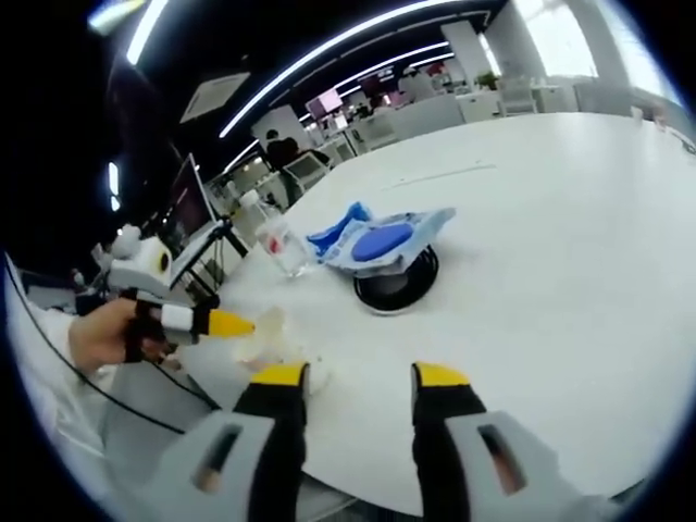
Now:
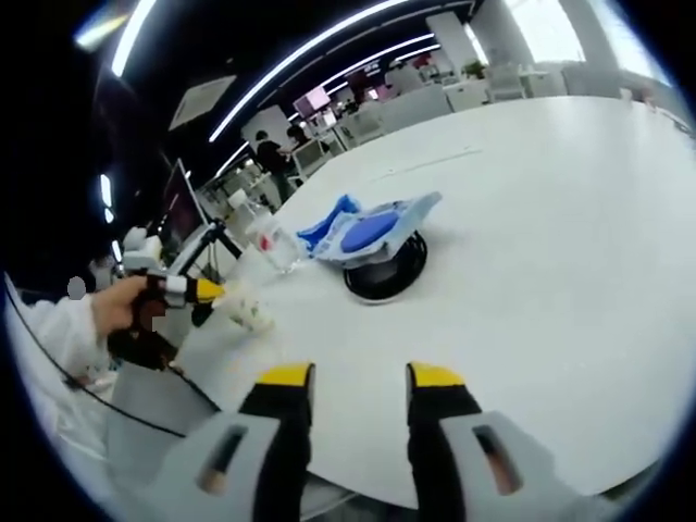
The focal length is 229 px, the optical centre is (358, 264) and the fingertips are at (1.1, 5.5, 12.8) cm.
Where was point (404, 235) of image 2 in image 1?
[418, 249]
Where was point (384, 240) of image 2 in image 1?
[399, 253]
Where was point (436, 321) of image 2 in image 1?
[446, 334]
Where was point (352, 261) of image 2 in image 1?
[364, 271]
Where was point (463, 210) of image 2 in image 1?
[475, 223]
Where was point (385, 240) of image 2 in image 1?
[400, 254]
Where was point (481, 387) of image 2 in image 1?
[487, 396]
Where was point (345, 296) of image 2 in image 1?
[355, 305]
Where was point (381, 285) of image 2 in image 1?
[392, 296]
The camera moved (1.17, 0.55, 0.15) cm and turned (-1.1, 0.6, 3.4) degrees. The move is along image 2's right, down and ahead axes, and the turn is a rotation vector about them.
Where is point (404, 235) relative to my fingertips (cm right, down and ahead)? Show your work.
Same point in image 1: (418, 249)
Lens distortion: too large to triangulate
Depth by eye ≈ 23.1 cm
Right of the camera ≈ 4.8 cm
Down from the camera ≈ -3.0 cm
Offset = (right, down, depth) - fingertips = (4.8, -3.0, 23.1) - (1.1, 5.5, 12.8) = (3.7, -8.5, 10.3) cm
Between the fingers? no
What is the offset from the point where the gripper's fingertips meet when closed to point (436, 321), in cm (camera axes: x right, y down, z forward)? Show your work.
Same point in image 1: (446, 334)
Lens distortion: too large to triangulate
Depth by eye ≈ 19.8 cm
Right of the camera ≈ 7.3 cm
Down from the camera ≈ 5.3 cm
Offset = (right, down, depth) - fingertips = (7.3, 5.3, 19.8) - (1.1, 5.5, 12.8) = (6.2, -0.2, 7.0) cm
Between the fingers? no
